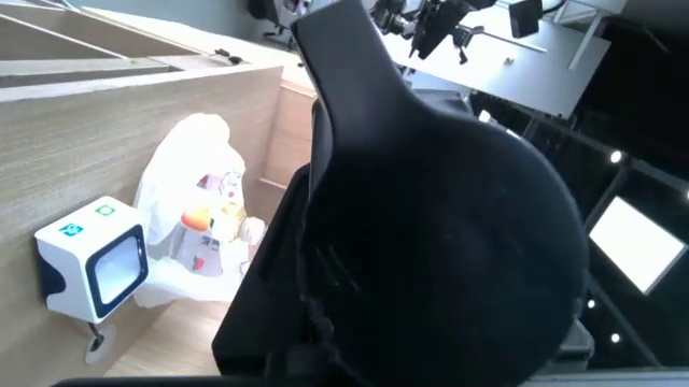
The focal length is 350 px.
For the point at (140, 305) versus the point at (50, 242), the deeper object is the point at (140, 305).
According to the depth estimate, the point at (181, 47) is 88 cm from the camera.
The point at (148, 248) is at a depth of 48 cm.
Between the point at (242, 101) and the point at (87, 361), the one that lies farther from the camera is the point at (242, 101).
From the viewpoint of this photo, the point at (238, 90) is 68 cm away.
